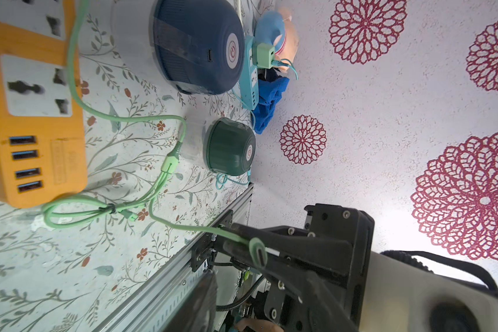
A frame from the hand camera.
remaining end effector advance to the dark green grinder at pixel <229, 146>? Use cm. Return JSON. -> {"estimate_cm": 21.4}
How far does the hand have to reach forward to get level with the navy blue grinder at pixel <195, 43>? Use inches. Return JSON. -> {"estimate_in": 5.2}
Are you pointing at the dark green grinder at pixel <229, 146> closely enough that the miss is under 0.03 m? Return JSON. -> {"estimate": false}
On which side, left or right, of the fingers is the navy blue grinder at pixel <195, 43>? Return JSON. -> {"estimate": "left"}
